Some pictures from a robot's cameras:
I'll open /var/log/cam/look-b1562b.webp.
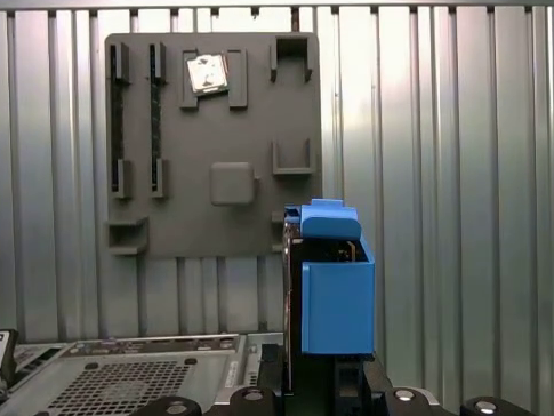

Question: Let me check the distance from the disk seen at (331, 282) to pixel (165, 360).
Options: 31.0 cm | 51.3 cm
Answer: 31.0 cm

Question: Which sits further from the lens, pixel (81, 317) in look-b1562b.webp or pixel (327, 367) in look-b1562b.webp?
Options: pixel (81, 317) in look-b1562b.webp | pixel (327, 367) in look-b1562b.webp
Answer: pixel (81, 317) in look-b1562b.webp

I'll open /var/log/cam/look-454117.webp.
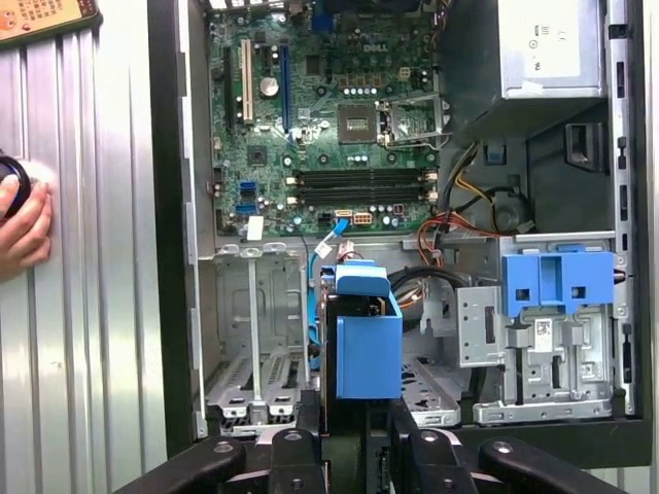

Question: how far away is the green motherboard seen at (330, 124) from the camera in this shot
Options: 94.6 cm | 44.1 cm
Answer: 44.1 cm

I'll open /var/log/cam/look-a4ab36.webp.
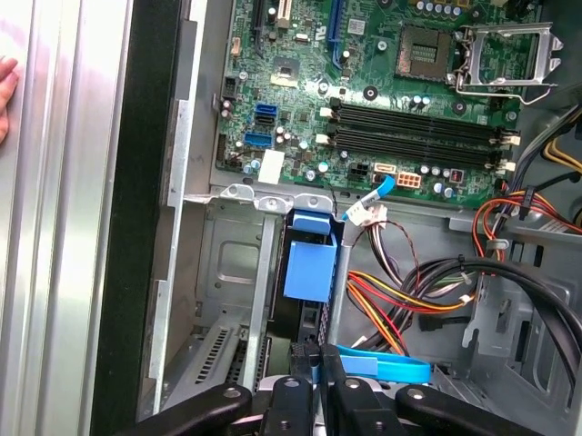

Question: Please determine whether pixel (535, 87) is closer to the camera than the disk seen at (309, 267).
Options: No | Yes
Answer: No

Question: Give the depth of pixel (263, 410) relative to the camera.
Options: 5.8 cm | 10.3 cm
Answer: 10.3 cm

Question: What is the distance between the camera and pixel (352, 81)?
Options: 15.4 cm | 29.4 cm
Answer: 29.4 cm

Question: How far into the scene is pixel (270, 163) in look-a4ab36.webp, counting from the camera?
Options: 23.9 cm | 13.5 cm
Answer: 23.9 cm

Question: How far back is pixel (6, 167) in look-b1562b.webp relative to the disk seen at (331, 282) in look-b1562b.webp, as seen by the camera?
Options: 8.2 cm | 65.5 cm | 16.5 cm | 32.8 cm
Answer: 32.8 cm

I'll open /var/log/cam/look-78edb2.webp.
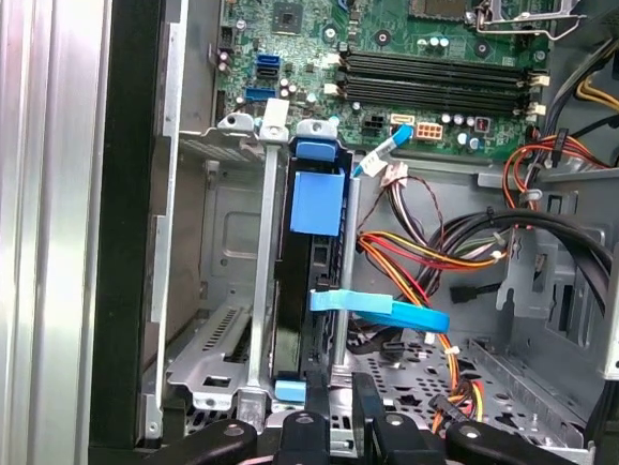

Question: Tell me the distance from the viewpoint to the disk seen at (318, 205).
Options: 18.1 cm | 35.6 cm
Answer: 18.1 cm

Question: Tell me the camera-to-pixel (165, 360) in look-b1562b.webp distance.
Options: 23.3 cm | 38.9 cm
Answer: 38.9 cm

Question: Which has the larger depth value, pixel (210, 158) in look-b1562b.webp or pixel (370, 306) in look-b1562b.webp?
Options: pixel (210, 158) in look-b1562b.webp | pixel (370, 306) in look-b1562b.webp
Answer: pixel (210, 158) in look-b1562b.webp

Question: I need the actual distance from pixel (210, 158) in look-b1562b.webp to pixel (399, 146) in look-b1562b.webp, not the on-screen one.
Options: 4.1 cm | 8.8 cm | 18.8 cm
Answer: 18.8 cm

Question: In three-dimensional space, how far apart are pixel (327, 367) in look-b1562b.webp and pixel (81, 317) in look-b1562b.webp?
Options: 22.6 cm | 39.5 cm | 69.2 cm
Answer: 39.5 cm

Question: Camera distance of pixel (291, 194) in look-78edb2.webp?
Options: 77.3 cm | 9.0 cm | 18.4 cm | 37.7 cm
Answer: 18.4 cm

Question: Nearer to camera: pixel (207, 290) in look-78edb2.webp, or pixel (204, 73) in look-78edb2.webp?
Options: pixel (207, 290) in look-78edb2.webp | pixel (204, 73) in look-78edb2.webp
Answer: pixel (204, 73) in look-78edb2.webp

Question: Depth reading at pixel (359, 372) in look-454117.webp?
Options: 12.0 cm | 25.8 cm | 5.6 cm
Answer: 12.0 cm

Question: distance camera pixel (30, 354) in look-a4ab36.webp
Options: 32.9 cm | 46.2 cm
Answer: 32.9 cm

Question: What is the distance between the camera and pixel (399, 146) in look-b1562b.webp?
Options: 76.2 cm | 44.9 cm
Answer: 44.9 cm

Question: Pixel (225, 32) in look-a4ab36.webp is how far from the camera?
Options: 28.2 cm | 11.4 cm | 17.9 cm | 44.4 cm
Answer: 28.2 cm

